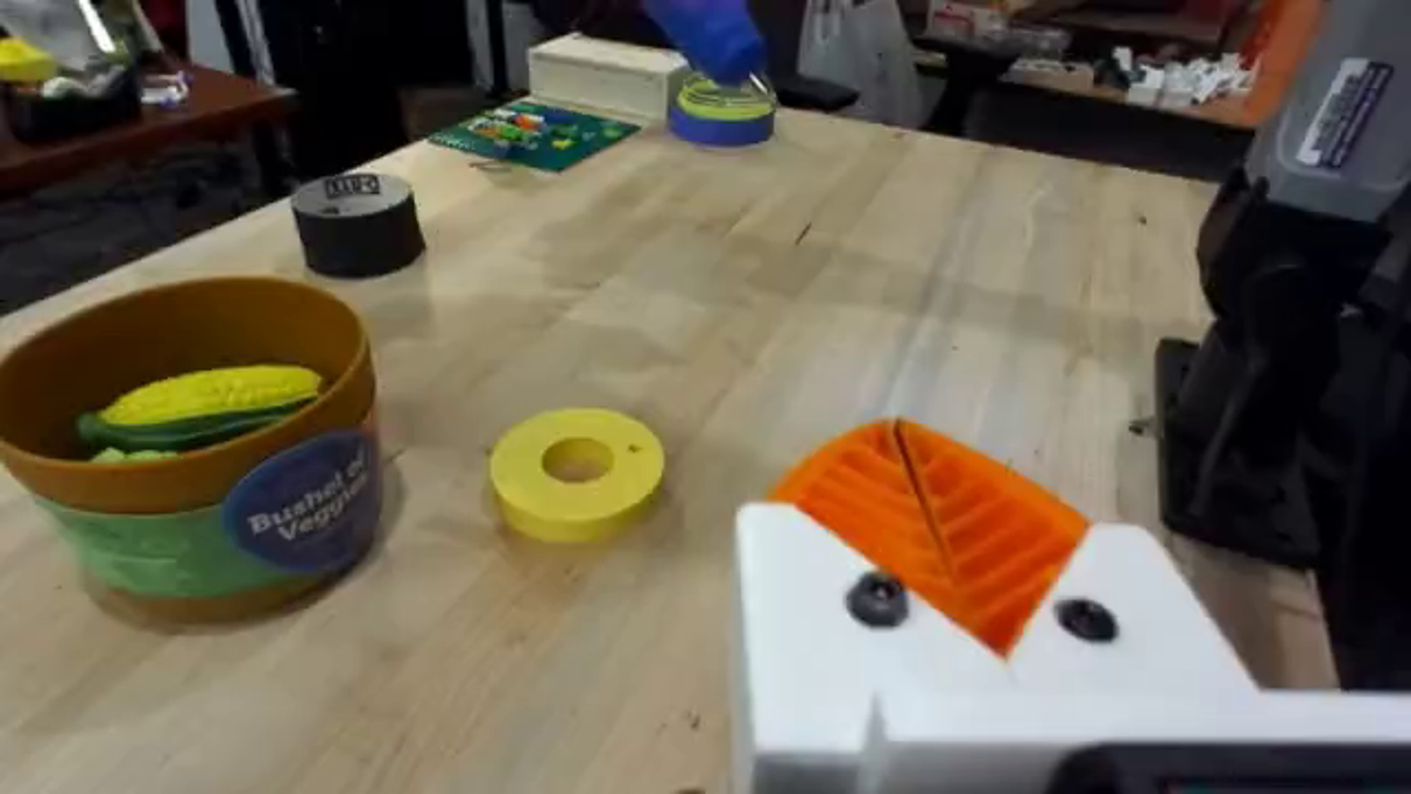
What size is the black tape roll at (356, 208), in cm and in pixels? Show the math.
Actual size ≈ 8.3 cm
Opposite edges: (300, 239), (416, 211)
Size in pixels = √((416 - 300)² + (239 - 211)²) = 119 px
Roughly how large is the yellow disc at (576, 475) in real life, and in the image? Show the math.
Actual size ≈ 8.6 cm
Opposite edges: (490, 475), (662, 475)
Size in pixels = 662 - 490 = 172 px
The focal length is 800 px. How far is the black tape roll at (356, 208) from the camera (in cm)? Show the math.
Distance from the camera = focal length × actual size / size in pixels = 800 × 8.3 / 119 = 55.8 cm
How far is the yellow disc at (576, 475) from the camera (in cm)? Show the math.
Distance from the camera = focal length × actual size / size in pixels = 800 × 8.6 / 172 = 40.0 cm
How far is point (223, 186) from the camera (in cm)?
297.4
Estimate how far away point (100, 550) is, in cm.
30.1
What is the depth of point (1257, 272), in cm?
37.3
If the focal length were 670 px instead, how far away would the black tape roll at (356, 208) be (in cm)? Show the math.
Distance from the camera = focal length × actual size / size in pixels = 670 × 8.3 / 119 = 46.7 cm
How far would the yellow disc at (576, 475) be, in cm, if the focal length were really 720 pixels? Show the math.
Distance from the camera = focal length × actual size / size in pixels = 720 × 8.6 / 172 = 36.0 cm
